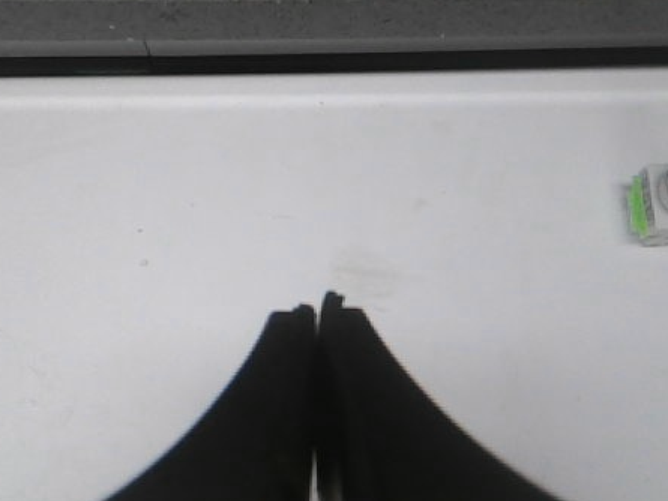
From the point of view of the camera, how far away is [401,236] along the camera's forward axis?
43.5cm

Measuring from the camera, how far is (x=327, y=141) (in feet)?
1.463

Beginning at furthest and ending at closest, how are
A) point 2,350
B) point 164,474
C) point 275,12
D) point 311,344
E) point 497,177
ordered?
point 497,177, point 2,350, point 275,12, point 311,344, point 164,474

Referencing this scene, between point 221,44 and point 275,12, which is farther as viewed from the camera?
point 221,44

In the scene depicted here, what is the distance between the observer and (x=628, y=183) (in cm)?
44.7

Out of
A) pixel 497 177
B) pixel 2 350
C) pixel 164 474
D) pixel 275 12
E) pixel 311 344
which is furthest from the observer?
pixel 497 177

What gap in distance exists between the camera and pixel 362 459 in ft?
0.247

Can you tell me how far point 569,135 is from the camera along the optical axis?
453 mm

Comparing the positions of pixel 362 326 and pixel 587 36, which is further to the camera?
pixel 587 36

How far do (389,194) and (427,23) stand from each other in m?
0.105

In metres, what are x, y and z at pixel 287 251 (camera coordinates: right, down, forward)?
(-0.027, 0.000, 0.430)

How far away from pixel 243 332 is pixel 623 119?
0.265 metres

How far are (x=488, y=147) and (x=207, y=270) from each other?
0.185m

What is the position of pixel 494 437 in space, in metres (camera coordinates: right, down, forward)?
(0.086, 0.100, 0.411)

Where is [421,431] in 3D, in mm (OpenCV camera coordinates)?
(9, 19, 81)

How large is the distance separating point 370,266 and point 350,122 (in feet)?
0.299

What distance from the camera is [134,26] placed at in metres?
0.376

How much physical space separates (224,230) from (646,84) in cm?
27.8

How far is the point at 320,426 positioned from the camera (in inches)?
4.11

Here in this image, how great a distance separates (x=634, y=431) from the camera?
0.415 metres

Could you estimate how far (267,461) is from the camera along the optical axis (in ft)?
0.246

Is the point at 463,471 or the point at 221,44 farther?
the point at 221,44

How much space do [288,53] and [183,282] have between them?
154 millimetres
